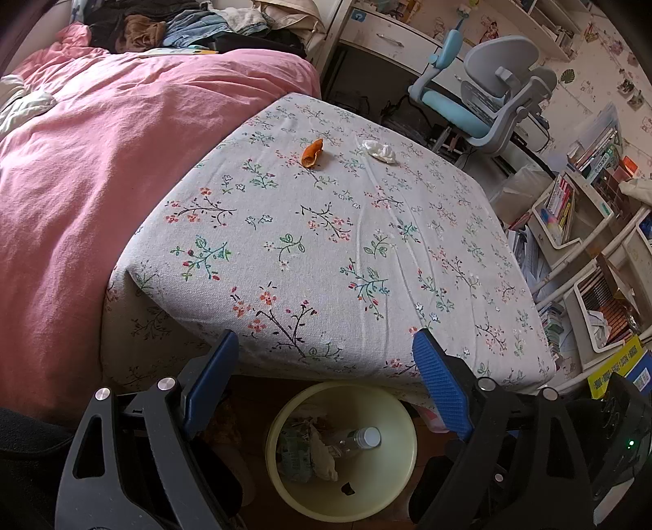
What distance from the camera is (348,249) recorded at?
219 mm

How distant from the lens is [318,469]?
35.1 centimetres

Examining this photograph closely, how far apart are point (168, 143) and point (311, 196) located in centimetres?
16.4

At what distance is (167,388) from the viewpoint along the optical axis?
62 millimetres

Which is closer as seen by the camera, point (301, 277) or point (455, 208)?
point (301, 277)

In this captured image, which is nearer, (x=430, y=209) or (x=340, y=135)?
(x=430, y=209)

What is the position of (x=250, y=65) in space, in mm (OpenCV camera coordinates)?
(-155, -420, 385)

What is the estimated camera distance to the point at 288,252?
7.56 inches

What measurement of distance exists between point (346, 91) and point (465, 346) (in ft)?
5.47

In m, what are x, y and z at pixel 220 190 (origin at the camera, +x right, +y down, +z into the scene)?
(-0.093, -0.068, 0.206)

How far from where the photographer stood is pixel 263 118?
0.32 m

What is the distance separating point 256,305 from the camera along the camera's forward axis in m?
0.16

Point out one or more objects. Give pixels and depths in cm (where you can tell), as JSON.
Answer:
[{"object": "flowery table", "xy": [326, 228], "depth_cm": 22.5}, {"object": "blue chair", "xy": [485, 102], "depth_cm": 60.9}, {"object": "white tissue", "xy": [380, 151], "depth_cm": 36.3}, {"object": "orange peel", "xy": [312, 152], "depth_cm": 28.2}, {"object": "yellow bin", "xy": [380, 469], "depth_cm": 30.2}, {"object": "pink blanket", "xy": [82, 171]}]

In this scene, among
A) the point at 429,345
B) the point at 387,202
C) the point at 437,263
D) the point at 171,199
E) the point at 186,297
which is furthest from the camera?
the point at 387,202

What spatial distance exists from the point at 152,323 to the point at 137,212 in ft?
0.31

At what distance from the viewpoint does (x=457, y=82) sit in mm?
803

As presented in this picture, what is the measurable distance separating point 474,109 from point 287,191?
852 mm

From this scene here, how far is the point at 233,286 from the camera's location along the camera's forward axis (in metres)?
0.16
